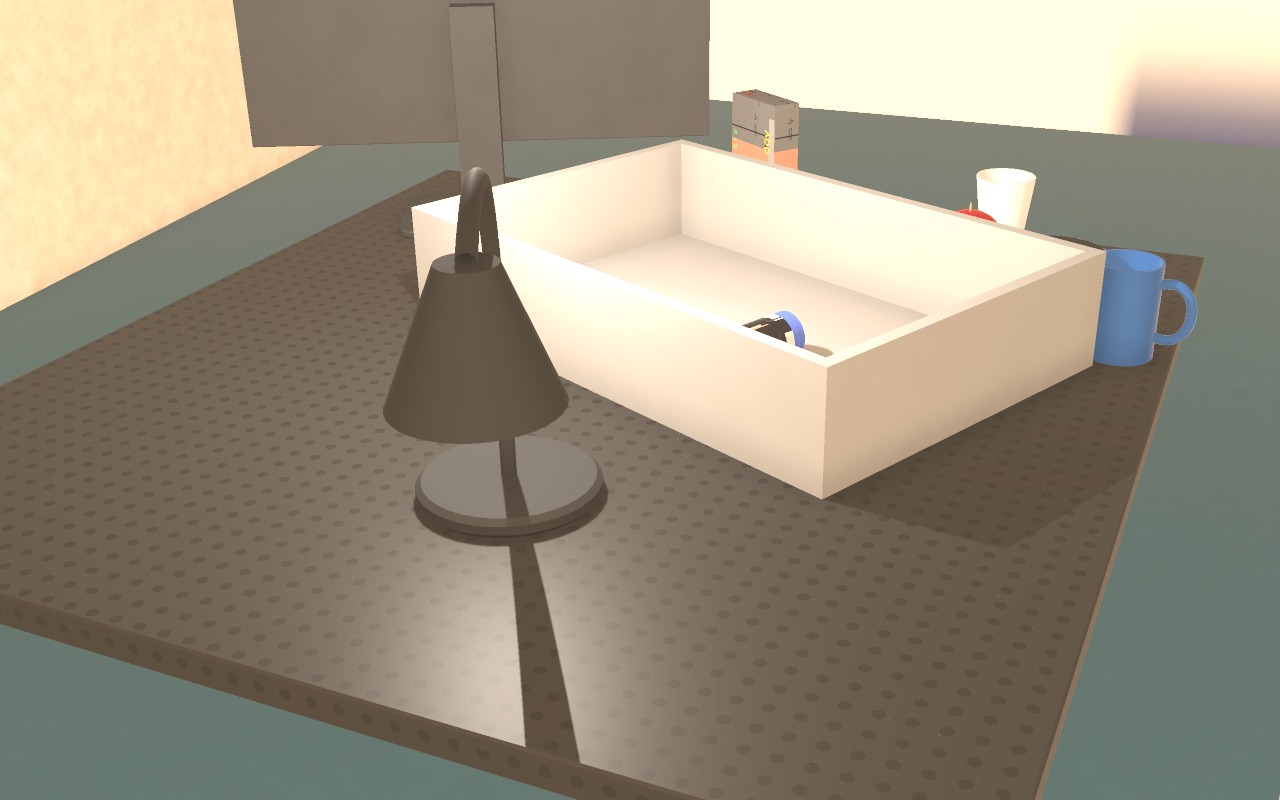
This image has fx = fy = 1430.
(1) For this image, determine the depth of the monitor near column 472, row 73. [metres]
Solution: 1.79 m.
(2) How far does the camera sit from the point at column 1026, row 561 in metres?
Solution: 1.09 m.
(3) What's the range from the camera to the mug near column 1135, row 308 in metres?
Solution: 1.39 m.
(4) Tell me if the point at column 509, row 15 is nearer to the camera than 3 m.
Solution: Yes.
